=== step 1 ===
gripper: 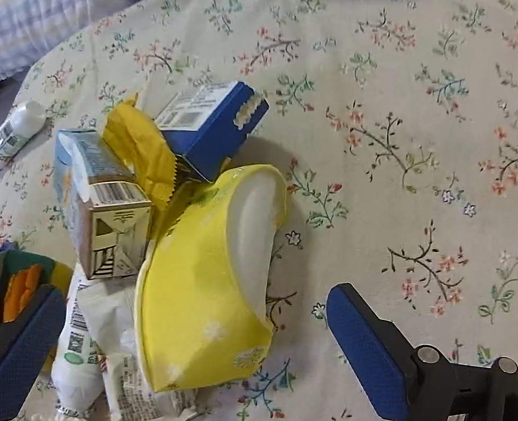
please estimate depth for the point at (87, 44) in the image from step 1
~32.2 centimetres
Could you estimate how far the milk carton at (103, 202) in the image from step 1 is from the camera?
~14.7 centimetres
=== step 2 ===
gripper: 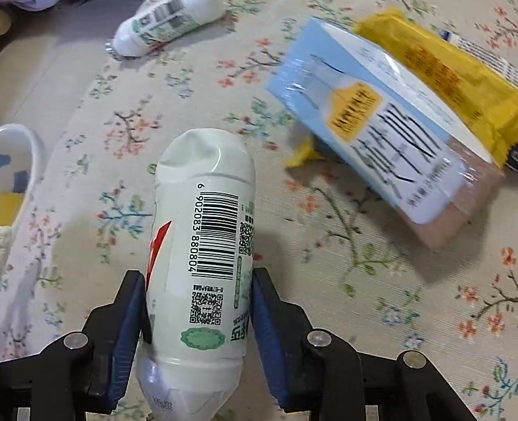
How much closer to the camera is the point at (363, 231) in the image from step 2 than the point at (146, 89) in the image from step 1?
10.5 centimetres
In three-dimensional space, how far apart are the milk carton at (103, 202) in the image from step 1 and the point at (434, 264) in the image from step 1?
~18.7 centimetres
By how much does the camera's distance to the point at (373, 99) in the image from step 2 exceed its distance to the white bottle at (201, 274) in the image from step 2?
~3.6 centimetres
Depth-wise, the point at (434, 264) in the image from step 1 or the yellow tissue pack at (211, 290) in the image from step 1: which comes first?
the yellow tissue pack at (211, 290) in the image from step 1
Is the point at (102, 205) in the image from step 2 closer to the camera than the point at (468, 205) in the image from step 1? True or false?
false
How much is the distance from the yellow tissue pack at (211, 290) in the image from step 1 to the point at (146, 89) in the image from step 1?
~21.7 centimetres
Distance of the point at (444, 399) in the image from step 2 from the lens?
~6.0 centimetres
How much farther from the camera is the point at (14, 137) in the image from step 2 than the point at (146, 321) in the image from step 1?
17.1 centimetres
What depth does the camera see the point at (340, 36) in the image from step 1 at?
~24.7 centimetres
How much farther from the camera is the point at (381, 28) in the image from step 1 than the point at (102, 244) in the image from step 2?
4.5 centimetres
